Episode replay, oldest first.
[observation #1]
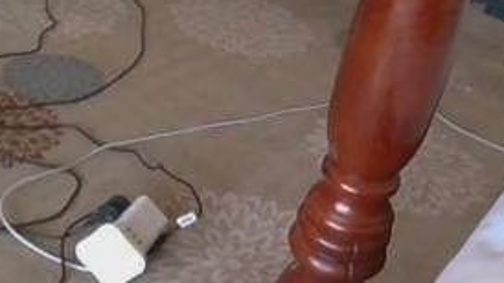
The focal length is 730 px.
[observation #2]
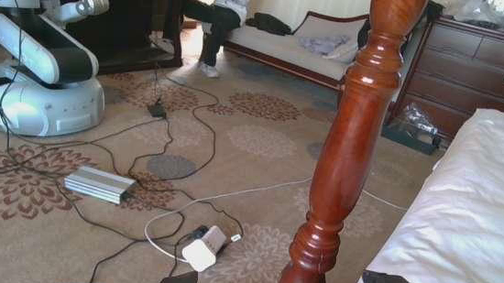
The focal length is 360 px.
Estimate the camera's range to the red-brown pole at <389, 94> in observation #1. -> 25.0 in
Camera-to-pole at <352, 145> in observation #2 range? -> 24.7 in
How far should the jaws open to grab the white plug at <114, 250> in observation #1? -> 3.9 in
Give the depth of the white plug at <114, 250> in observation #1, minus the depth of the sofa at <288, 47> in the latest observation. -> -74.0 in
